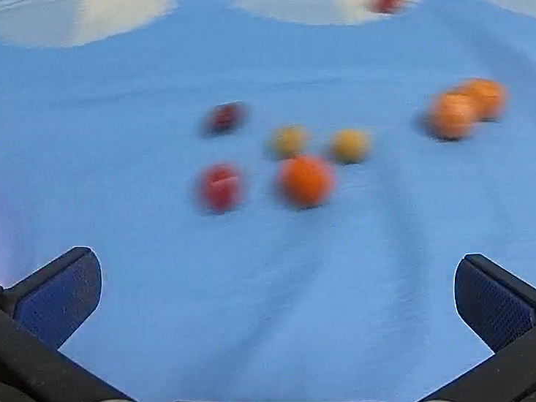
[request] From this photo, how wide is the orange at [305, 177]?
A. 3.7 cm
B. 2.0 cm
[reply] A.
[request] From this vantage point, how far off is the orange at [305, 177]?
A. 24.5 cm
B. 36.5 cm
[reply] B.
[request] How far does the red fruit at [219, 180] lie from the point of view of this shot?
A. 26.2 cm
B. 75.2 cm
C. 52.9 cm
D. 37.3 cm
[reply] D.
